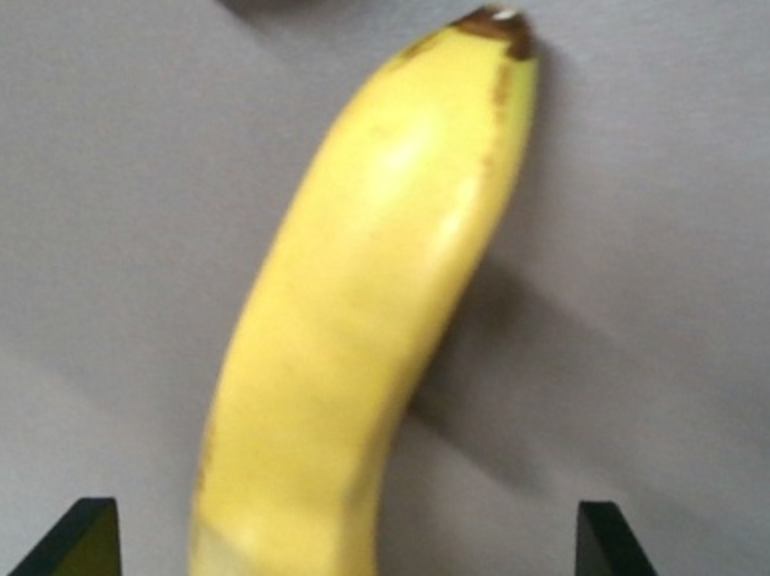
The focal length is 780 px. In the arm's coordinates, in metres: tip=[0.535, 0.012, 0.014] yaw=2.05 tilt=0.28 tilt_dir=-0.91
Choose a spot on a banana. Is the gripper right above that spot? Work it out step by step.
Banana: at (353, 383)
Going straight down, the gripper lands at: (347, 543)
Error right in the picture ≈ 0.008 m
Error up in the picture ≈ 0.041 m
Picture right, in the arm's axes = (cos(yaw), sin(yaw)) = (cos(2.05), sin(2.05)) = (-0.461, 0.887)
Picture up, in the arm's axes = (-sin(yaw), cos(yaw)) = (-0.887, -0.461)
Move = error right × picture right + error up × picture up = 0.008 × (-0.461, 0.887) + 0.041 × (-0.887, -0.461) = (-0.040, -0.012) m
Goal = tip + move = (0.535, 0.012) + (-0.040, -0.012) = (0.495, 0.000) m
Length of the move = √((-0.040)² + (-0.012)²) = 0.042 m
Lined up (within 0.02 m)? 0.042 ≥ 0.02, so no
